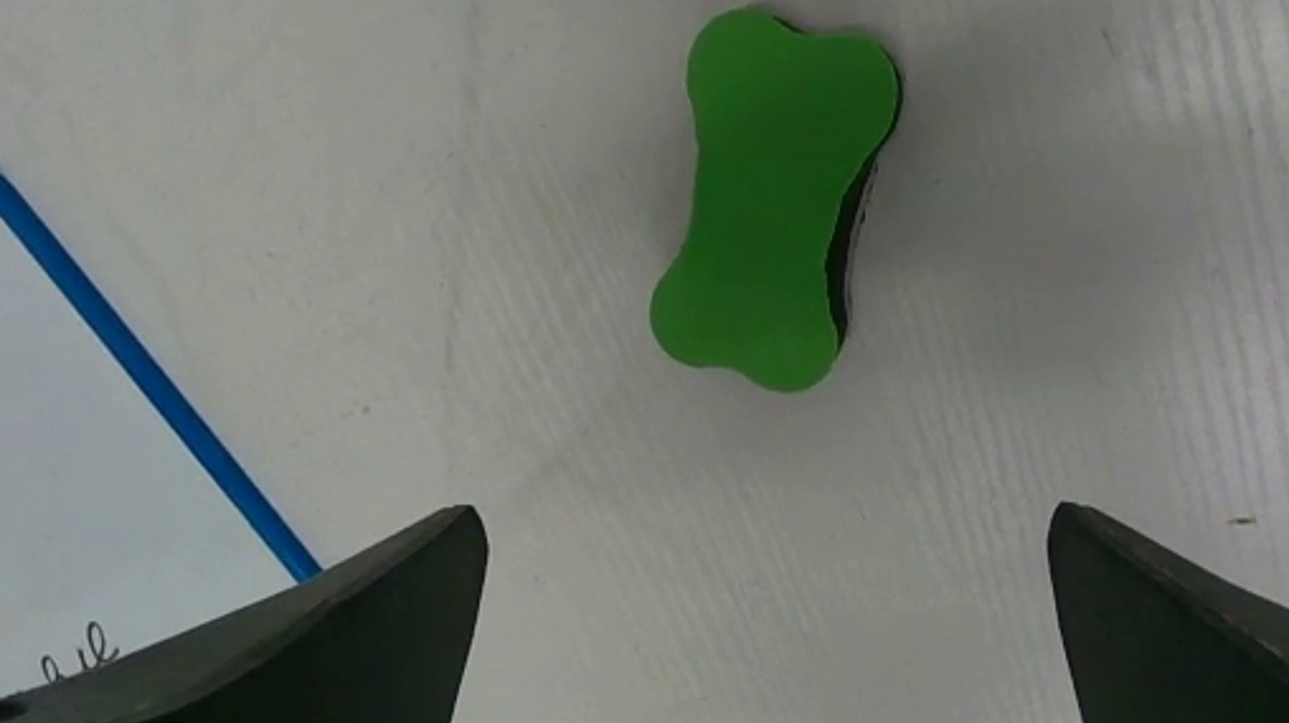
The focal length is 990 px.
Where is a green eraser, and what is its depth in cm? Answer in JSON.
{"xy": [795, 107], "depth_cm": 18.5}
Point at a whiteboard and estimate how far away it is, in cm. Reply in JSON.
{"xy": [100, 544], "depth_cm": 30.0}
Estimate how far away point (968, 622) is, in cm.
23.5
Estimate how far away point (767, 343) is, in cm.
20.4
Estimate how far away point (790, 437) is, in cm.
22.9
